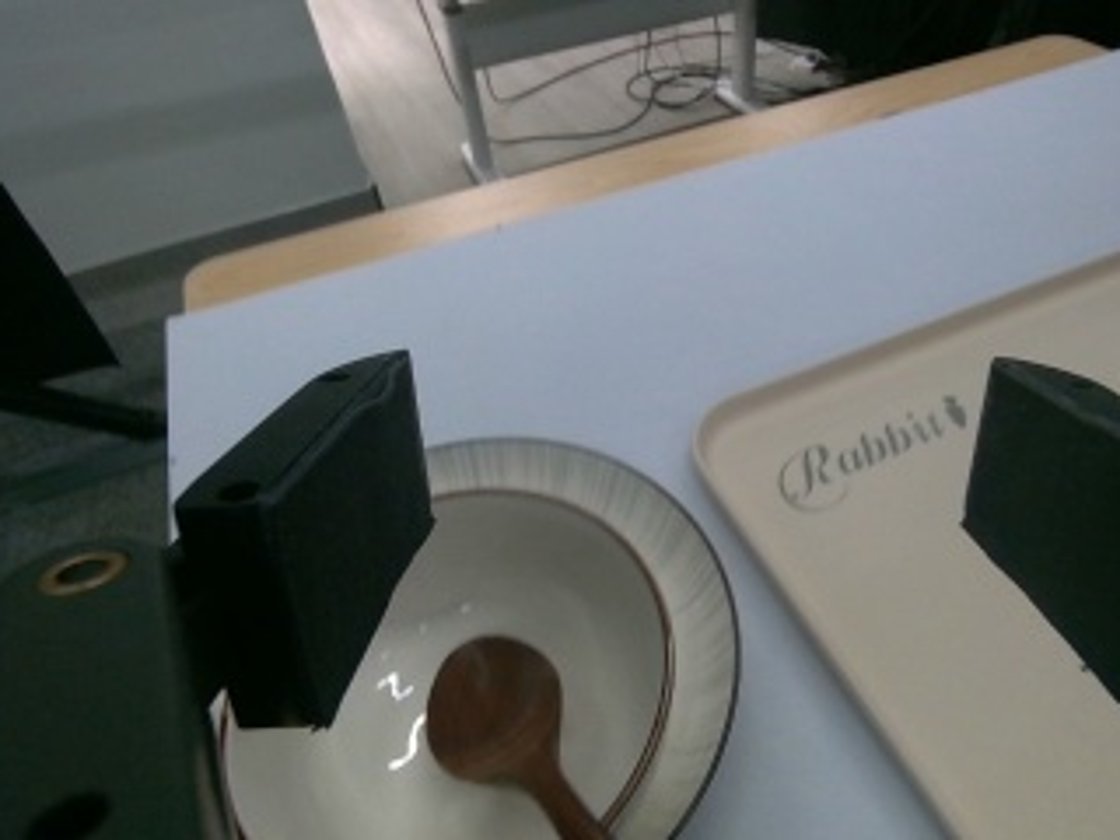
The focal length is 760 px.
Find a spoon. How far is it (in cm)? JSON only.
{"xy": [495, 691], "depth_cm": 22.3}
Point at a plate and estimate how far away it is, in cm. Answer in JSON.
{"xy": [568, 561], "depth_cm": 23.3}
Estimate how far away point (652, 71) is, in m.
2.474
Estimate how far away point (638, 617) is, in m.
0.214
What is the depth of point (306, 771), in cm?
21.1
